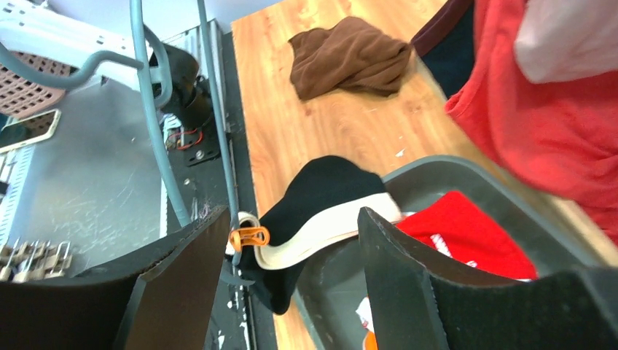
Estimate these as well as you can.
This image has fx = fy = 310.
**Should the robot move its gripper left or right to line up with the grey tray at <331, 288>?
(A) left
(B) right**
B

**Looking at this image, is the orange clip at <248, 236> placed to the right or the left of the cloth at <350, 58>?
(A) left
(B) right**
A

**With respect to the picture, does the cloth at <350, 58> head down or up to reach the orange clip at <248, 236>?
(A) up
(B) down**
B

